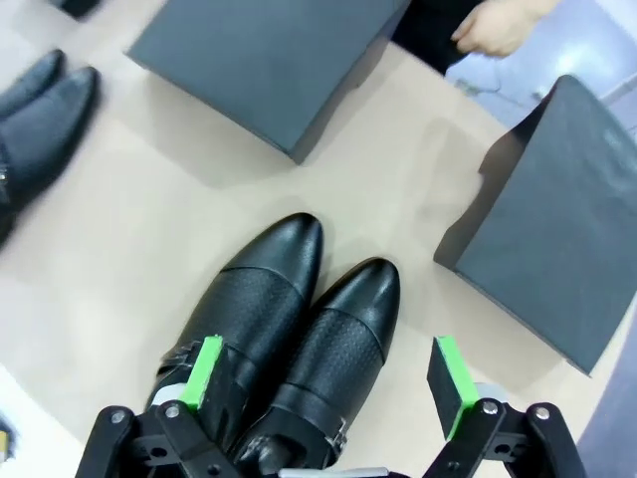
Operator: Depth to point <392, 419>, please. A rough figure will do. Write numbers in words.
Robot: thirteen inches
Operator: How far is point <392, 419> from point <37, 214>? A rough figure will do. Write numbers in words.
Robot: seventeen inches
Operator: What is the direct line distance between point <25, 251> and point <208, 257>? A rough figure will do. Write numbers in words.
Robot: nine inches
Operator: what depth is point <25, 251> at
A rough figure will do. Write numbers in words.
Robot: twelve inches
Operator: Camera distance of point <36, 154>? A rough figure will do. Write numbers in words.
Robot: eleven inches
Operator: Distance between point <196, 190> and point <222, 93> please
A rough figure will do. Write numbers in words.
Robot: four inches
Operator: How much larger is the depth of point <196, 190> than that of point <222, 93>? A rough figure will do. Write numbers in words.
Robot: two inches
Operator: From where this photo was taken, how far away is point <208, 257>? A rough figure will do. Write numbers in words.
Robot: thirteen inches
